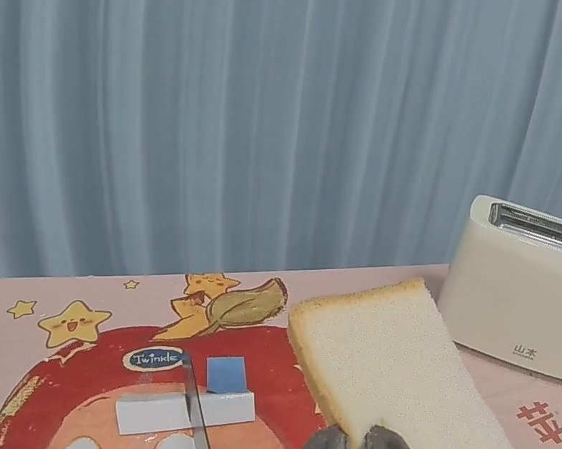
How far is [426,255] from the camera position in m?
1.248

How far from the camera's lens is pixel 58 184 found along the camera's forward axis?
90.8 cm

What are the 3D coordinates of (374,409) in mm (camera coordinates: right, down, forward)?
(21, 44, 81)

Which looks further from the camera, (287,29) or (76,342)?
(287,29)

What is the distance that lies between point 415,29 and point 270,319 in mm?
891

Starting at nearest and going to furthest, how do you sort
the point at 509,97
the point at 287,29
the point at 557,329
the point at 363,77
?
the point at 557,329 → the point at 287,29 → the point at 363,77 → the point at 509,97

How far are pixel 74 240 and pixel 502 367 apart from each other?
1.036m

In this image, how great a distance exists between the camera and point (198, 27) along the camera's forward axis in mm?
824

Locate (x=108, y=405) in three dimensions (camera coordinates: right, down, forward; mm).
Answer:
(-163, 161, 309)

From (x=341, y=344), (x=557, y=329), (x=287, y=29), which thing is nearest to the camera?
(x=341, y=344)

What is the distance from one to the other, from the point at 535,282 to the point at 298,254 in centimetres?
83.9

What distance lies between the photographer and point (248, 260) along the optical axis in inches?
43.71

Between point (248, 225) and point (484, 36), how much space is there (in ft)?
2.939

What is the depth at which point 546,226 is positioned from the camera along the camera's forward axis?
1.206 feet

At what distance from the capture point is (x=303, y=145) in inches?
38.87

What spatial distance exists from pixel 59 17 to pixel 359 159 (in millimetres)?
839

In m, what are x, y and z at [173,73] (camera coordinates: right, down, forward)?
(-0.263, -0.359, 0.859)

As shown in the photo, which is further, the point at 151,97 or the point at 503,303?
the point at 151,97

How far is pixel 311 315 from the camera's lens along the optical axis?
94mm

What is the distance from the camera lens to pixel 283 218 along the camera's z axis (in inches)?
41.94

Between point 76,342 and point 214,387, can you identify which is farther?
point 76,342

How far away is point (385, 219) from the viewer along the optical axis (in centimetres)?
116.9

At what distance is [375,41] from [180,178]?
2.016ft
